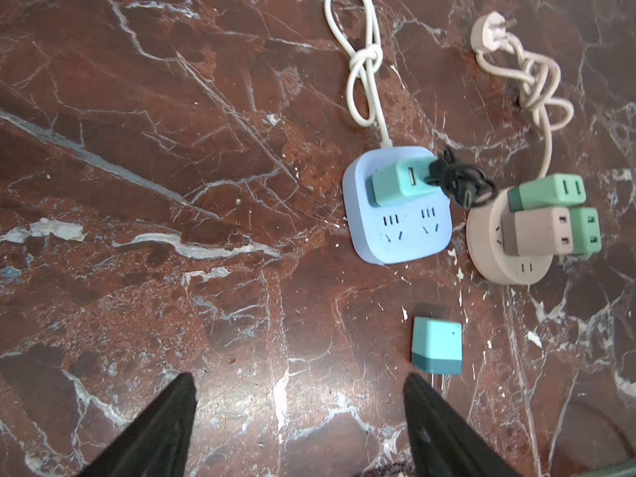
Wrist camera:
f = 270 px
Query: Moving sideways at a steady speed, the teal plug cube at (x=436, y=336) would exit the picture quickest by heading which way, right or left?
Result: right
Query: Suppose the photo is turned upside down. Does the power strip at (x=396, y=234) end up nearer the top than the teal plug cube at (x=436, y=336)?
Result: no
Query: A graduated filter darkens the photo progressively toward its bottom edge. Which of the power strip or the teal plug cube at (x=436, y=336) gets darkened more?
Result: the teal plug cube
